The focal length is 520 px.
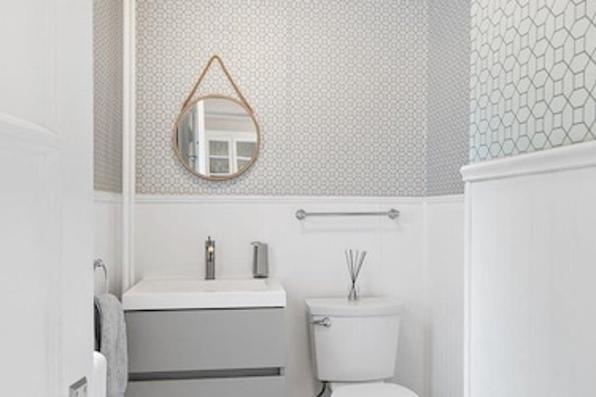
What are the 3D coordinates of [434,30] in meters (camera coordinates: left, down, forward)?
(-0.68, -0.83, 2.62)

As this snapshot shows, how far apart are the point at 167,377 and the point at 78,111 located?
159cm

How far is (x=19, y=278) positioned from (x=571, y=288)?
0.79 meters

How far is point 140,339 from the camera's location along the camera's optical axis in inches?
78.9

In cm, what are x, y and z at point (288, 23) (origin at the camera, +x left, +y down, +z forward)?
(5, -86, 262)

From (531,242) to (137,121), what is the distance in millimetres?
2025

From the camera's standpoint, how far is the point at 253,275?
2.53m

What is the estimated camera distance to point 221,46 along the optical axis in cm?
258

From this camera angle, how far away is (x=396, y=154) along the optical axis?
8.79ft

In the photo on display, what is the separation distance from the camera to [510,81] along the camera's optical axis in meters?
1.06

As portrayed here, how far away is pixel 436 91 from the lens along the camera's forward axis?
2.58 m

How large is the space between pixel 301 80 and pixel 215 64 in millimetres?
427

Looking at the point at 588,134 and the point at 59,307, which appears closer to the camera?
the point at 59,307

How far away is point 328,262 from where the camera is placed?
8.54 ft

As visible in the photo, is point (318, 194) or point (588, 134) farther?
point (318, 194)

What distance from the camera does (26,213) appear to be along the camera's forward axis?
566 millimetres

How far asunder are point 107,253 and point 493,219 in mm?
1596

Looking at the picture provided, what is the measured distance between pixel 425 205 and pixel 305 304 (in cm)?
79

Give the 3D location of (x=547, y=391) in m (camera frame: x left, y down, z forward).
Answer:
(-0.43, 0.33, 0.88)

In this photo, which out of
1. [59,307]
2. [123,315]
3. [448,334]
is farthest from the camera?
[448,334]

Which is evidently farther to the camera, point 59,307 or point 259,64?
point 259,64

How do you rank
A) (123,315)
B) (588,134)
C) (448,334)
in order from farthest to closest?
(448,334) → (123,315) → (588,134)

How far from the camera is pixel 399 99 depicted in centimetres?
269
